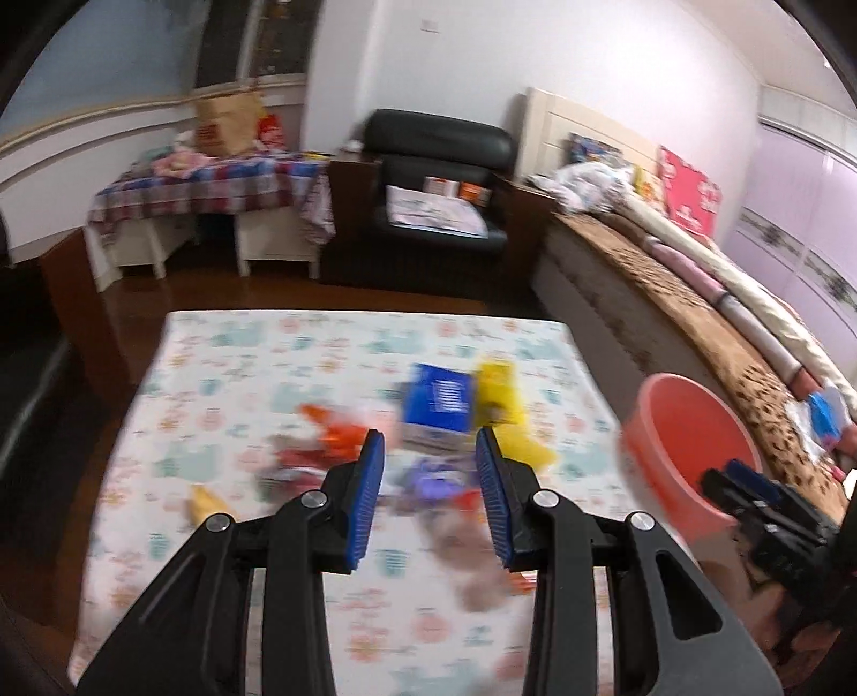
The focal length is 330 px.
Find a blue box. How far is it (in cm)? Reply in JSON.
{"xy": [438, 402], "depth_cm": 27.3}
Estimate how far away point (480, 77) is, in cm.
133.8
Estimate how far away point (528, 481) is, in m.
0.09
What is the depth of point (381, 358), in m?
0.34
